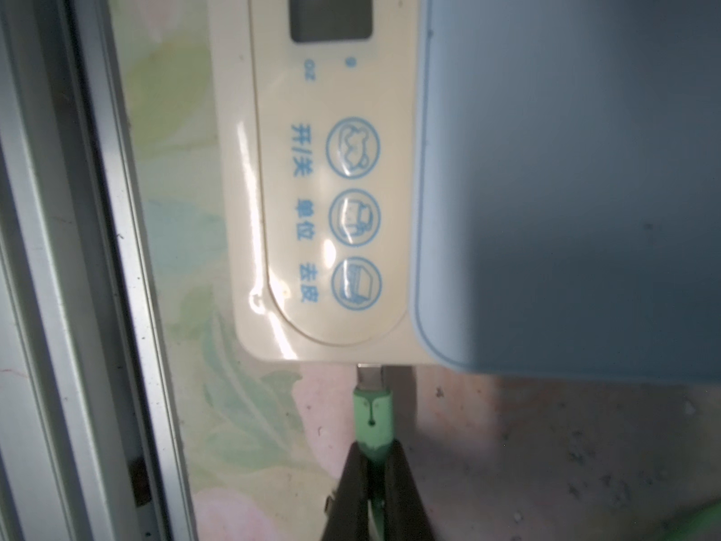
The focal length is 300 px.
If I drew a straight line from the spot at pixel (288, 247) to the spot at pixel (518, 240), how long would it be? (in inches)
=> 2.0 inches
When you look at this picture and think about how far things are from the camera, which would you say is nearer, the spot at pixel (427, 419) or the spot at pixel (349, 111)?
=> the spot at pixel (349, 111)
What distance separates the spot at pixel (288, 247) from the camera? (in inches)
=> 3.0 inches
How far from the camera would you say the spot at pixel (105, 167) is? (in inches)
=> 4.6 inches
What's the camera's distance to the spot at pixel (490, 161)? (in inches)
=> 2.4 inches
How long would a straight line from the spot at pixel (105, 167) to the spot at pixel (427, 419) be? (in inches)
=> 5.7 inches
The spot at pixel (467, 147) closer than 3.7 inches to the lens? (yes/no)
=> yes
